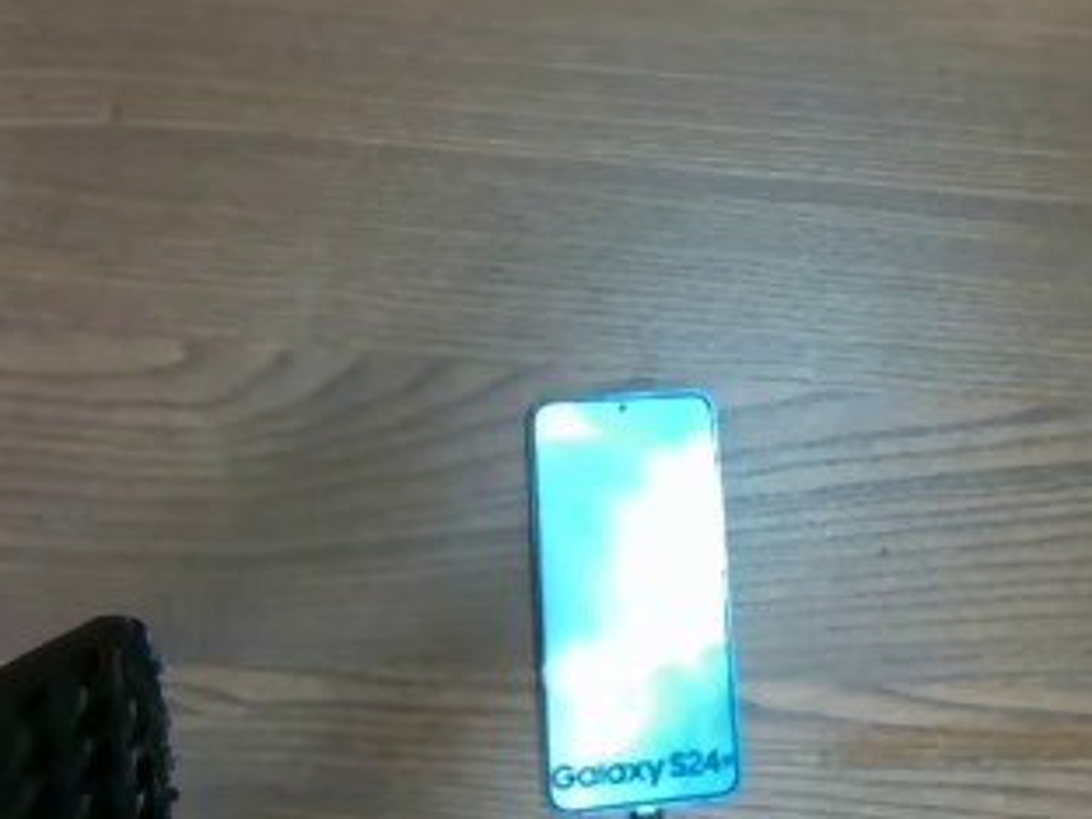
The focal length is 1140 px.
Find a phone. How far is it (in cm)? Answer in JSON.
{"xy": [624, 449], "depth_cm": 46.4}
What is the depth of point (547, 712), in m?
0.44
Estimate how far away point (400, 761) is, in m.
0.43
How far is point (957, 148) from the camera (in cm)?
52.9
